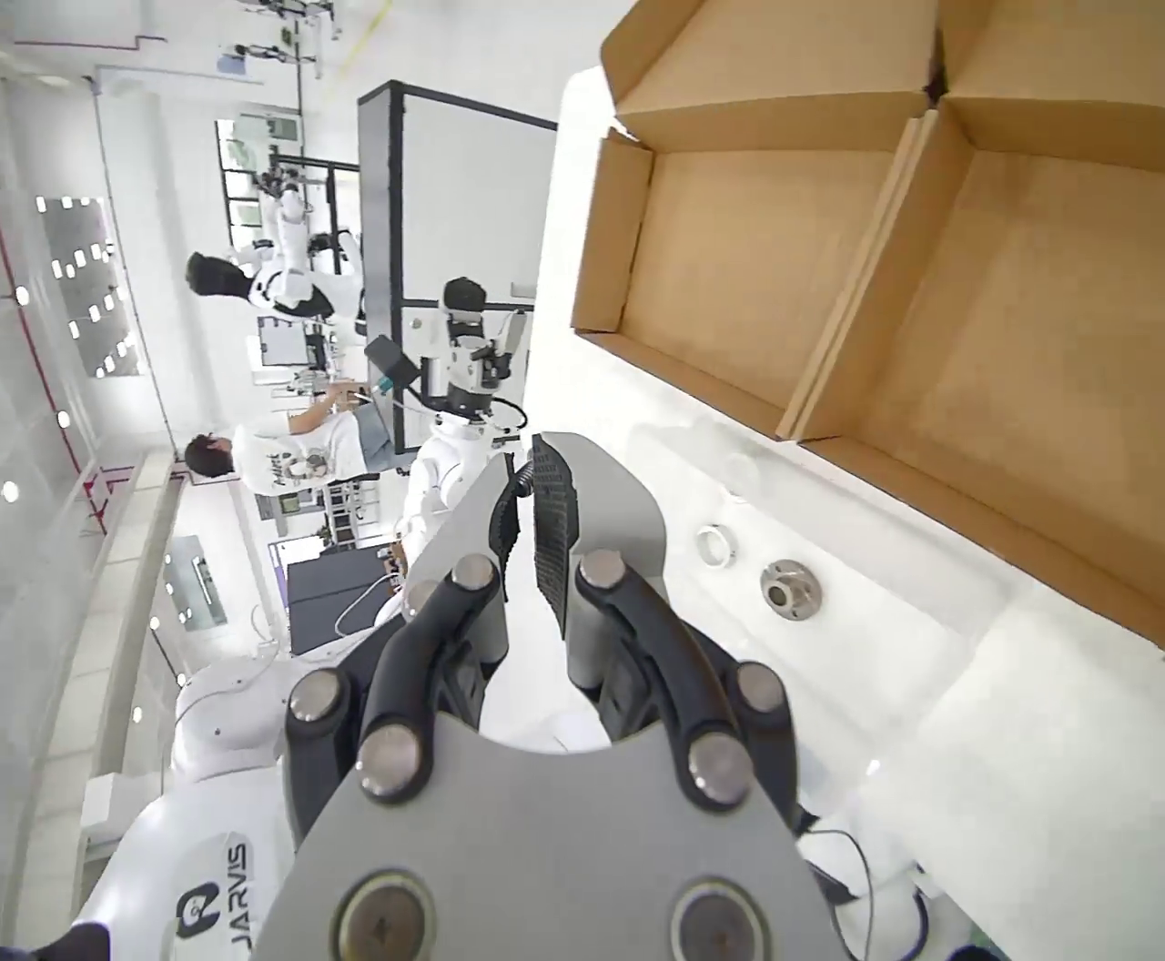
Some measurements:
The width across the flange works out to 57 millimeters.
